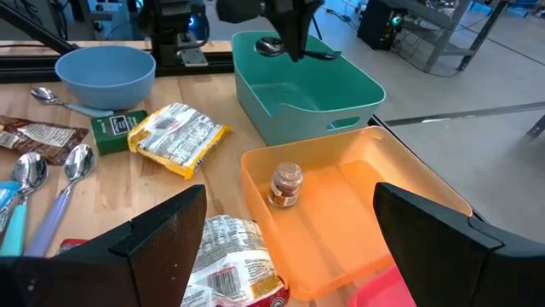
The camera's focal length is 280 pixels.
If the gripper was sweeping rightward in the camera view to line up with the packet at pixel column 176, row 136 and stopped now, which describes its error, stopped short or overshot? overshot
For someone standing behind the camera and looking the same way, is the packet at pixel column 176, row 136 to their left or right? left
